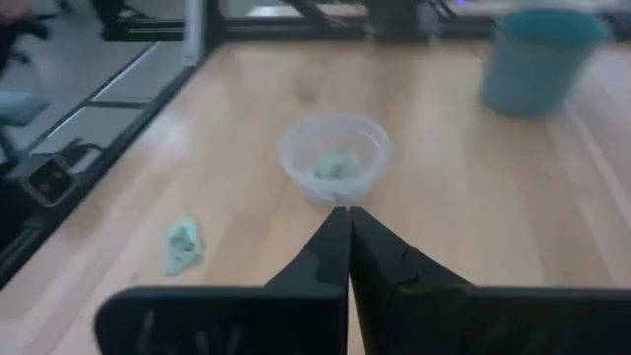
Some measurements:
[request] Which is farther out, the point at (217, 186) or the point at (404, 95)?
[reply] The point at (404, 95).
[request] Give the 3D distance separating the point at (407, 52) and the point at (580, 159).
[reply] Roughly 30.6 cm.
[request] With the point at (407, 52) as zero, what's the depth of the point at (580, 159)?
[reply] Roughly -20.2 cm.
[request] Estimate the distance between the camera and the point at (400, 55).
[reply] Roughly 53.7 cm.
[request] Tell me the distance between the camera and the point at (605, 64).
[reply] Roughly 45.9 cm.
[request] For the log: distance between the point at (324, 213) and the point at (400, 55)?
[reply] Roughly 35.1 cm.
